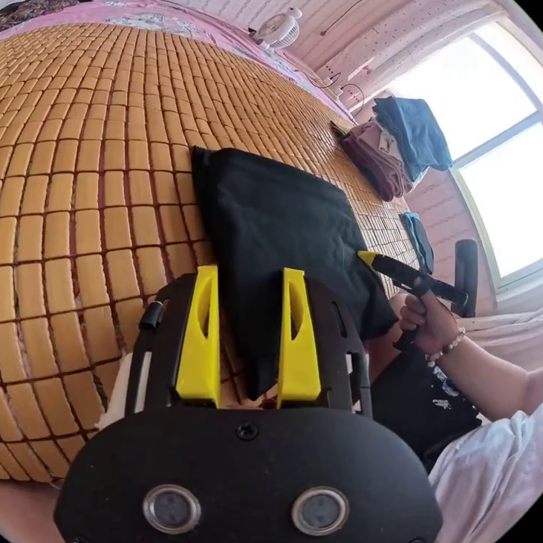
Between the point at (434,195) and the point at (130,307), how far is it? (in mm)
That's roughly 1899 mm.
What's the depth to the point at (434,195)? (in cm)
Depth: 128.4 cm.
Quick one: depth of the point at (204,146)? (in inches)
9.3 in.
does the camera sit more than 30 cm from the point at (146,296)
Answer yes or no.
no
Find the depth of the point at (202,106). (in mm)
It's roughly 271 mm from the lens.
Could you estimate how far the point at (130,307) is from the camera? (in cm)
I'd say 13.5 cm.
